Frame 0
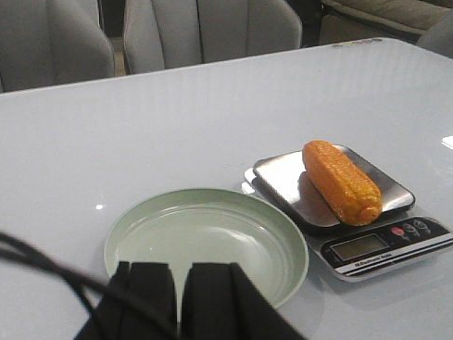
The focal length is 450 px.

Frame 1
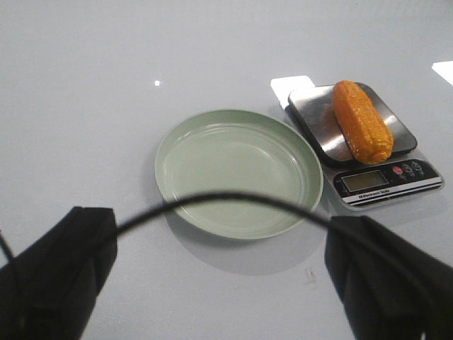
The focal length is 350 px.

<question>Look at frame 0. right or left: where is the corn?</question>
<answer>right</answer>
